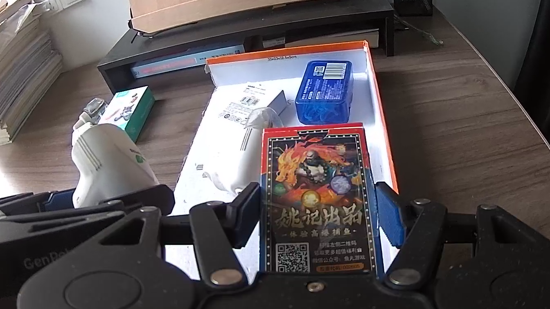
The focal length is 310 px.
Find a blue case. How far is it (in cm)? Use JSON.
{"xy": [324, 99], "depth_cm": 33.7}
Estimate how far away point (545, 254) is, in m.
0.053
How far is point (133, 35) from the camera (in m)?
0.495
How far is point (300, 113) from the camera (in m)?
0.353
